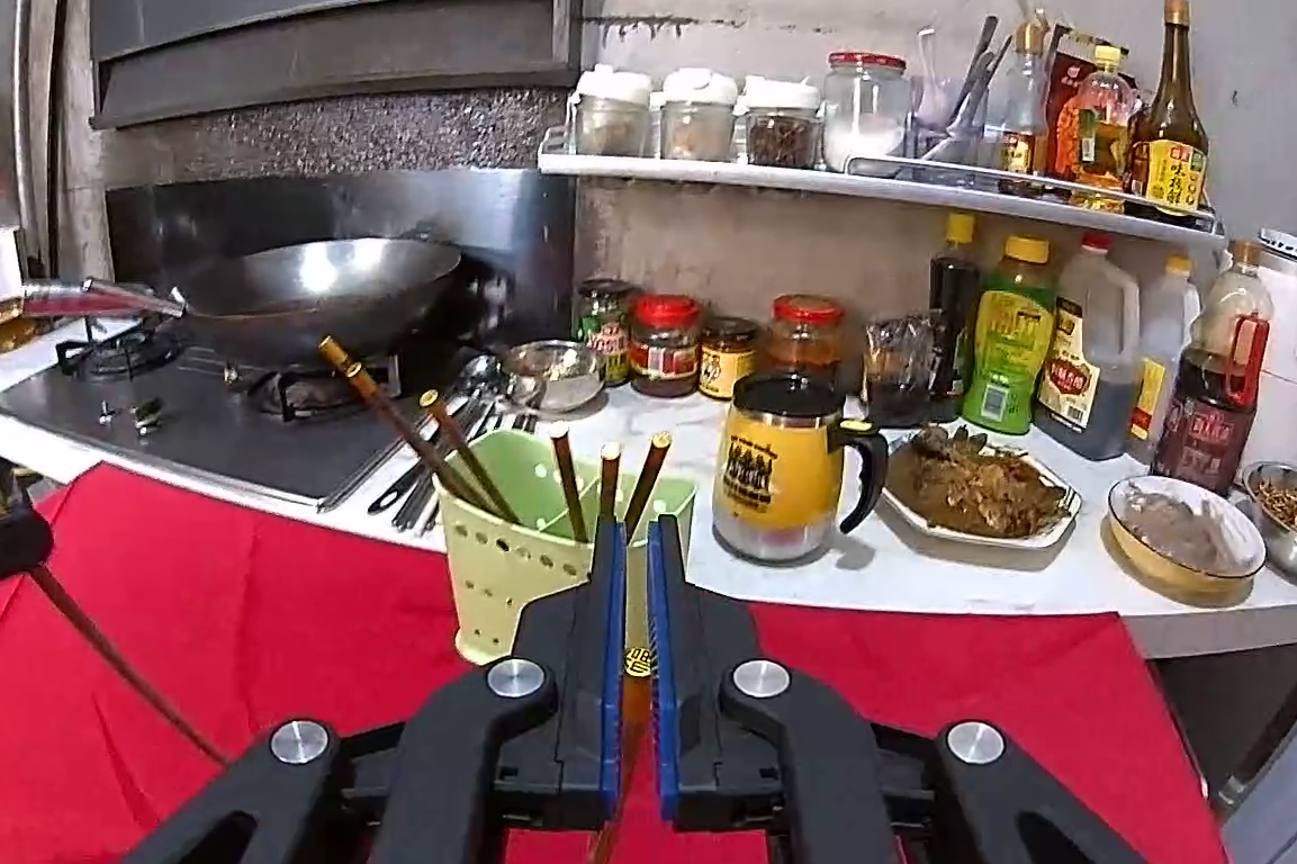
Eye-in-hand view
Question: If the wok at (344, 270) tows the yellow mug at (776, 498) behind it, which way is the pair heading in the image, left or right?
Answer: Left.

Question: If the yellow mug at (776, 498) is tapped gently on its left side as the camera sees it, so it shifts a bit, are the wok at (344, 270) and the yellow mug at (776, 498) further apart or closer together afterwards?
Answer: Further apart.

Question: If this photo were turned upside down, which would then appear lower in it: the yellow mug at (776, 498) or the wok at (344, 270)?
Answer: The wok.

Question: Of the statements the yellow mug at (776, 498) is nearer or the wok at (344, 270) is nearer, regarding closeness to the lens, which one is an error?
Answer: The wok is nearer.

